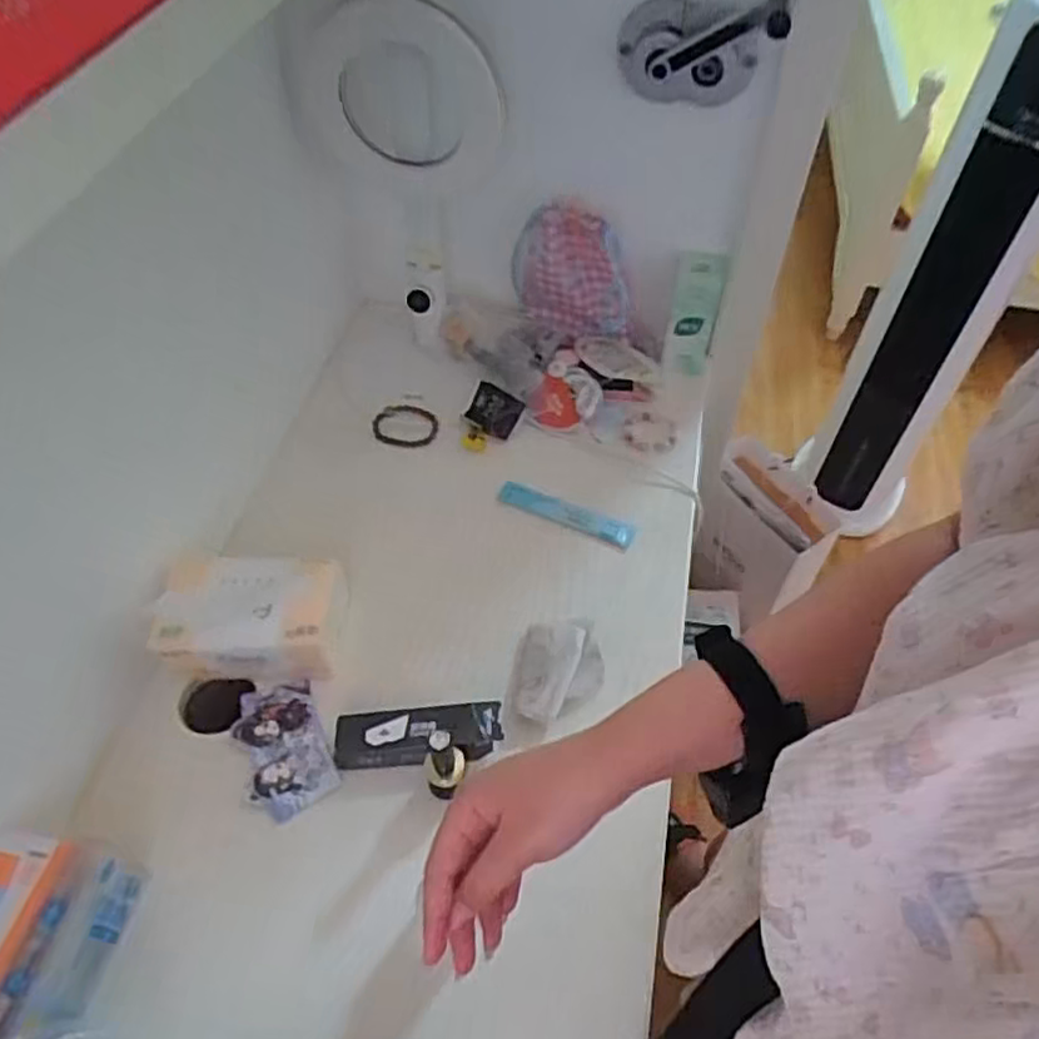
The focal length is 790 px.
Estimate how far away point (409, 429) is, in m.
0.915
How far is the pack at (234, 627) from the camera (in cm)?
70.6
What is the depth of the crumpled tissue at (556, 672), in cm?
72.9
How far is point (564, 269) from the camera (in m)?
0.936
